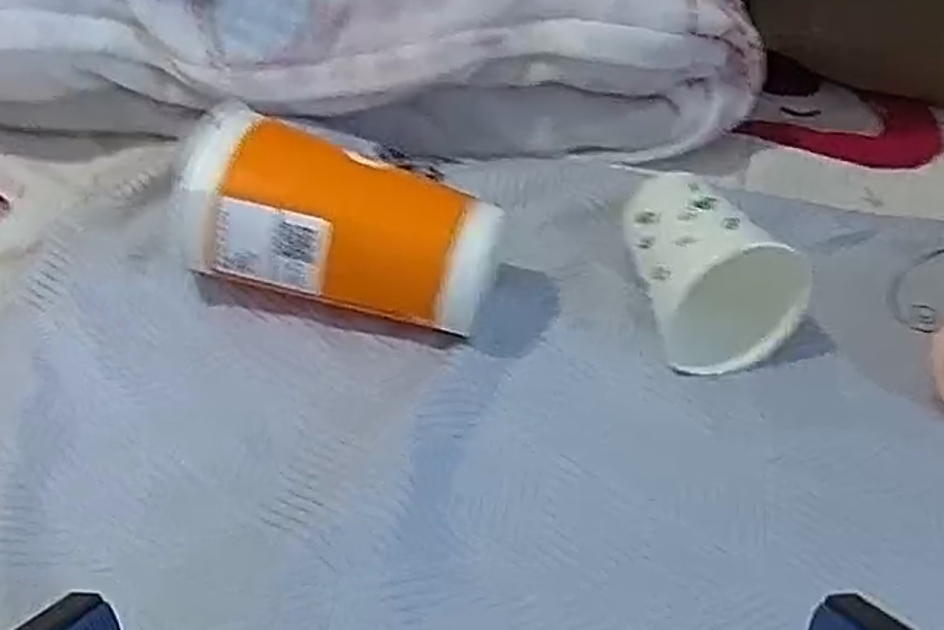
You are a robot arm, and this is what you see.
Q1. In photo terms, if a rope tied to the white paper cup is pulled leftwards, does the white paper cup move toward the centre or away from the centre?
1. toward the centre
2. away from the centre
A1. 1. toward the centre

Q2. Where would you grab the white paper cup, its right or left side, to pull it out toward the nearest side edge of the image?
1. right
2. left
A2. 1. right

